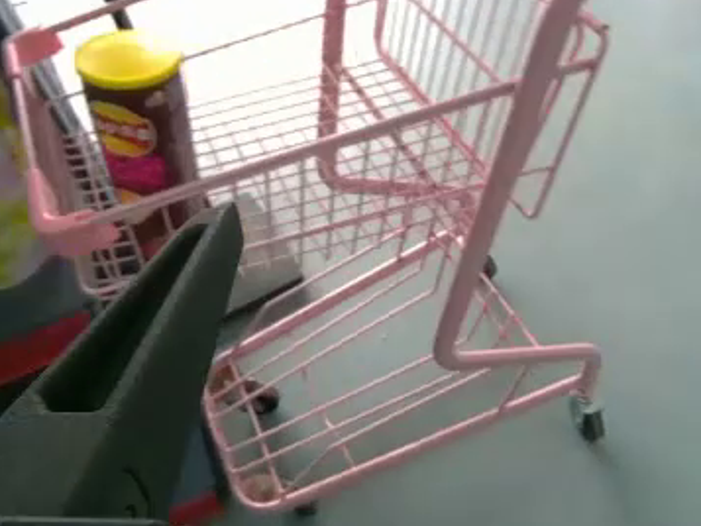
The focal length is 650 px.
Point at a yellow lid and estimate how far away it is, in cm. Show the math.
Location: (124, 61)
Edges: (75, 59), (181, 59)
Span in pixels = 181 − 75 = 106 px
True span ≈ 7.0 cm
Distance = focal length × true span / span in pixels = 650 × 7.0 / 106 = 42.9 cm
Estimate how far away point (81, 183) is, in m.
0.593
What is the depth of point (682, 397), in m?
1.157
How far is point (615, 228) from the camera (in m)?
1.416
